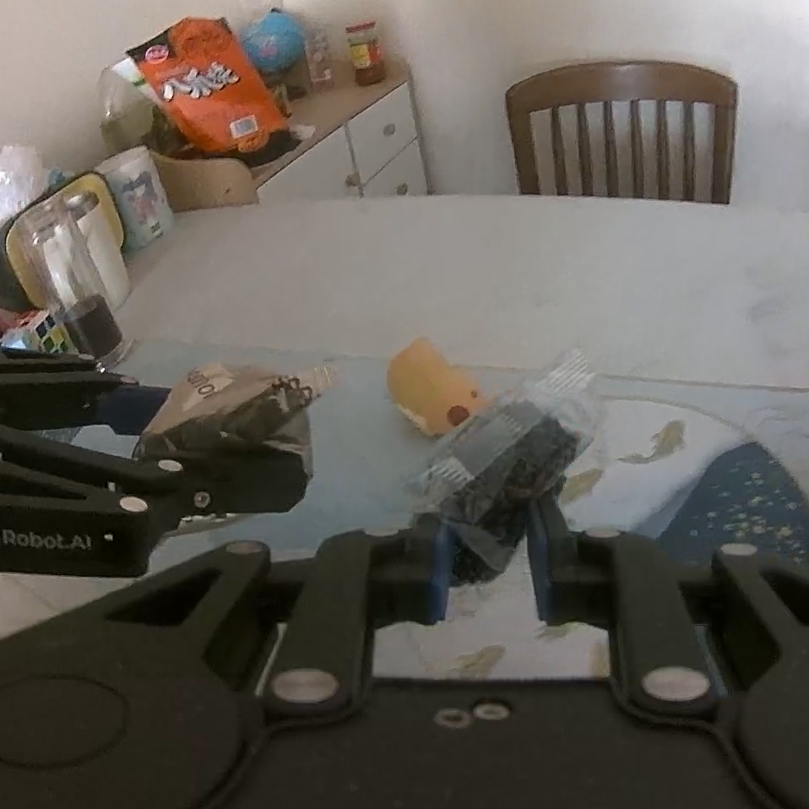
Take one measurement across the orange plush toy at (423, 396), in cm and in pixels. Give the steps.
Actual size ≈ 4.5 cm
Edges: (405, 415), (454, 367)
Size in the image = sqrt((454 - 405)^2 + (415 - 367)^2) = 69 px
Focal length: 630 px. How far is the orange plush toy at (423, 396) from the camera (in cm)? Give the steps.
Distance = focal length * actual size / size in the image = 630 * 4.5 / 69 = 41.1 cm
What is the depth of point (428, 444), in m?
0.43
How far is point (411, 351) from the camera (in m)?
0.43
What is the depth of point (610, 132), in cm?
120.7
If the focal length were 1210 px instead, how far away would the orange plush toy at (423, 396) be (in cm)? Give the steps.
Distance = focal length * actual size / size in the image = 1210 * 4.5 / 69 = 78.9 cm
